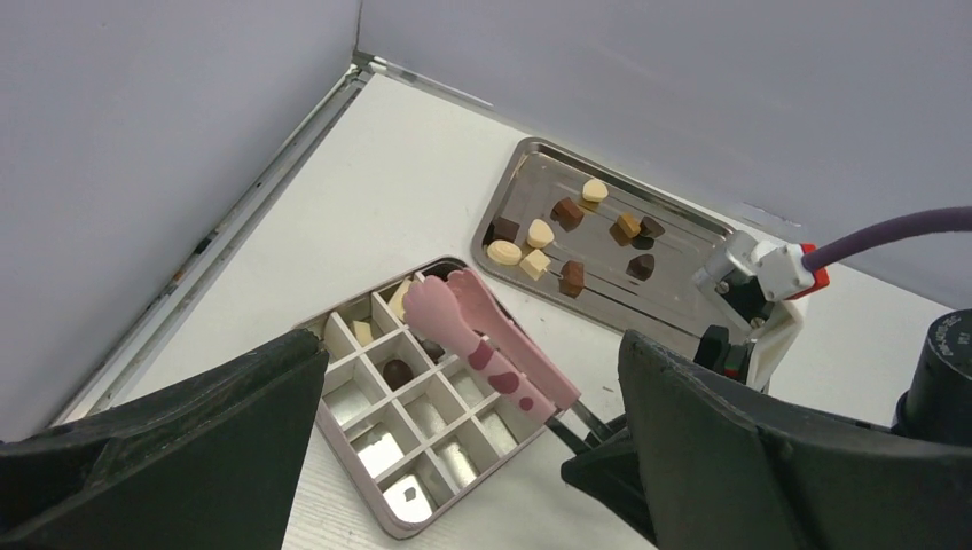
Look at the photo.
To crop the brown chunk at [572, 272] out of this picture while leaving the dark chunk at [396, 371] in, which edge, left or right, should the crop come from?
A: right
B: left

A

Suppose the dark chunk at [396, 371] is rotated so it points at the brown chunk at [572, 272]. Does it then point left or right in the camera's view?
A: right
B: left

A

